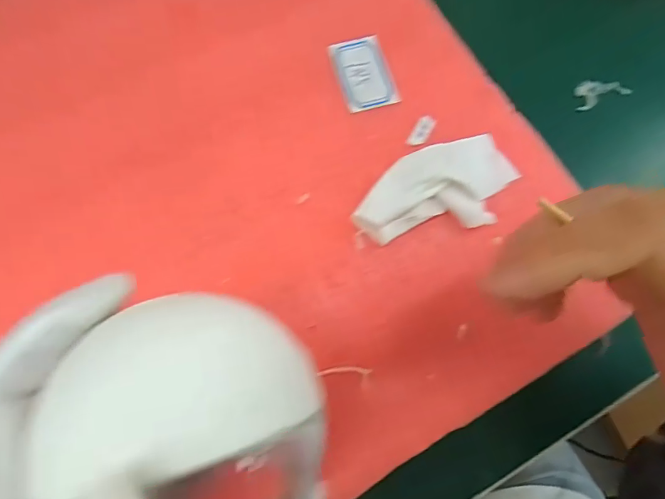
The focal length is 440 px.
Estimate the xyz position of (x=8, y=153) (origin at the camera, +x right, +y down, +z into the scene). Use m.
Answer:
(-0.175, -0.052, 0.238)

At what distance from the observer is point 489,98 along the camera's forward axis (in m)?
0.246

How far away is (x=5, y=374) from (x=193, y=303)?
0.162ft

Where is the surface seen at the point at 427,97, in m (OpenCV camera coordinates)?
(0.053, -0.085, 0.247)

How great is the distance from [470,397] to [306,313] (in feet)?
0.282

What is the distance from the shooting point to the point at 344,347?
0.681ft

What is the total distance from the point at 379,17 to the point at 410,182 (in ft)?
0.384

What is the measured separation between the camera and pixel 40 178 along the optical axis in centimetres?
23.4

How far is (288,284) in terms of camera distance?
219 mm

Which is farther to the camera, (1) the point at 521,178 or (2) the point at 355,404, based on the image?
(1) the point at 521,178

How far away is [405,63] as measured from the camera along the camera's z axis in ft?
0.829

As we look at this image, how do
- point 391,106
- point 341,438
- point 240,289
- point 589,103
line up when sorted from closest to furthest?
point 341,438 → point 240,289 → point 391,106 → point 589,103

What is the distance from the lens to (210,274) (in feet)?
0.705

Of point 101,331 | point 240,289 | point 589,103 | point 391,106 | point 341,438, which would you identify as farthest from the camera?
point 589,103

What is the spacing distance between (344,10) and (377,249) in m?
0.154

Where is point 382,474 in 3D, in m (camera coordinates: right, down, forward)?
(0.022, 0.101, 0.198)

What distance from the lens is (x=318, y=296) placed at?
21.7 centimetres

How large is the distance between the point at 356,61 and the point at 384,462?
0.210 m

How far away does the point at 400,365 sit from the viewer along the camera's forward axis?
0.673ft

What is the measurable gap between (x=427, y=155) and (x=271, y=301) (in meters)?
0.107

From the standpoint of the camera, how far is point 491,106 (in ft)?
0.801

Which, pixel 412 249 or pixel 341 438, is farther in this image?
pixel 412 249

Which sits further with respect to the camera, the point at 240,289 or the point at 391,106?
the point at 391,106
